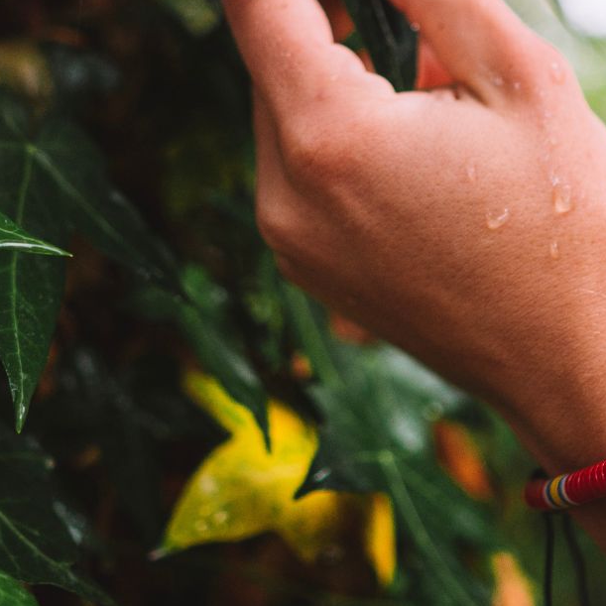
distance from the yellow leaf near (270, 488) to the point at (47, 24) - 177 millimeters.
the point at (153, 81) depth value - 433 millimeters.
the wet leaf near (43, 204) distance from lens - 332 millimeters.
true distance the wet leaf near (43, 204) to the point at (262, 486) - 120 millimeters.
